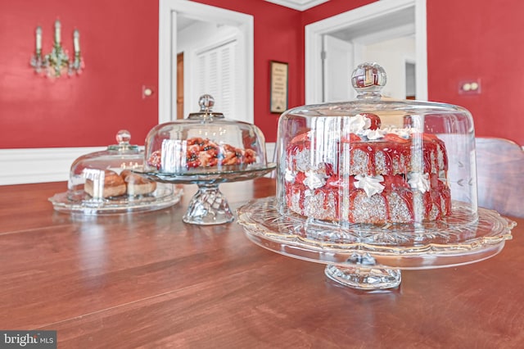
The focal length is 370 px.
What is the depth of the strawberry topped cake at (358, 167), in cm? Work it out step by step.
Edge pixels: (285, 167), (447, 167)
Actual size ≈ 23.5 cm
Size in pixels = 447 − 285 = 162 px
Distance = focal length × actual size / size in pixels = 370 × 23.5 / 162 = 53.7 cm
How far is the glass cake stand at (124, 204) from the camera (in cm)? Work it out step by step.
Edge pixels: (51, 204), (180, 200)
Actual size ≈ 34.9 cm
Size in pixels = √((180 − 51)² + (204 − 200)²) = 129 px
Distance = focal length × actual size / size in pixels = 370 × 34.9 / 129 = 100.1 cm
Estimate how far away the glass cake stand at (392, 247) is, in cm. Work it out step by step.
Edge pixels: (238, 221), (512, 237)
Actual size ≈ 33.3 cm
Size in pixels = √((512 − 238)² + (237 − 221)²) = 274 px
Distance = focal length × actual size / size in pixels = 370 × 33.3 / 274 = 45.0 cm
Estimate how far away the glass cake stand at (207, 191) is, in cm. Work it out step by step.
Edge pixels: (131, 172), (275, 168)
Actual size ≈ 33.6 cm
Size in pixels = √((275 − 131)² + (172 − 168)²) = 144 px
Distance = focal length × actual size / size in pixels = 370 × 33.6 / 144 = 86.3 cm
